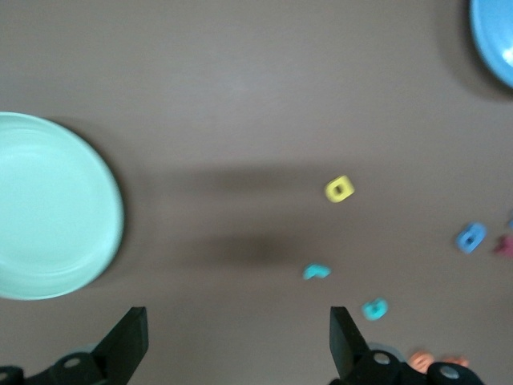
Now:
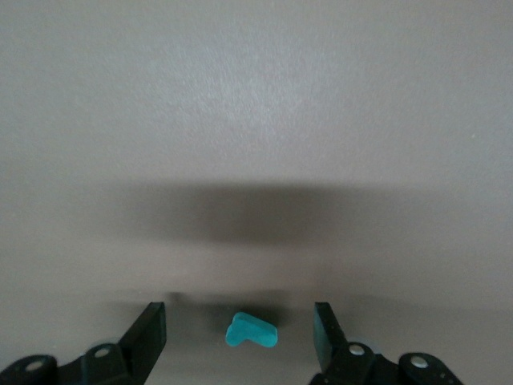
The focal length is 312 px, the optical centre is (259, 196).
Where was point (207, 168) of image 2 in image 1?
[291, 202]
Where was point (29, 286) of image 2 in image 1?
[214, 265]
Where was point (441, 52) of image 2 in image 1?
[387, 141]
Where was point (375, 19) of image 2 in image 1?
[358, 131]
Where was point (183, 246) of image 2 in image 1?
[283, 237]
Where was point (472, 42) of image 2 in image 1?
[399, 136]
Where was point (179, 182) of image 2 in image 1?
[279, 210]
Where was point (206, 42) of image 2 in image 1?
[286, 149]
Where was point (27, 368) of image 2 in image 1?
on the gripper
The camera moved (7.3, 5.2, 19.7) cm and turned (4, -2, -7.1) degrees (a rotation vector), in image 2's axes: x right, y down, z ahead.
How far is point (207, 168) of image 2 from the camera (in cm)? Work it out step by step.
In image 1: (291, 202)
Lens distortion: small
Without the rotation = (291, 202) rotated by (-4, 2, 7.1) degrees = (300, 229)
Parallax in x = 300 − 207 = 93 px
Pixels from centre = 300 − 259 = 41 px
Depth = (focal length × move right − pixels from centre × move ahead) / parallax = (312 × 7.3 − 41 × 19.7) / 93 = (2277.6 − 807.7) / 93 = 1469.9 / 93 = 15.8 cm
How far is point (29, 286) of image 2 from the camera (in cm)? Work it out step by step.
In image 1: (214, 265)
Lens distortion: small
Without the rotation = (214, 265) rotated by (-4, 2, 7.1) degrees = (215, 282)
Parallax in x = 215 − 29 = 186 px
Pixels from centre = 215 − 259 = -44 px
Depth = (focal length × move right − pixels from centre × move ahead) / parallax = (312 × 7.3 − (-44) × 19.7) / 186 = (2277.6 − (-866.8)) / 186 = 3144.4 / 186 = 16.9 cm
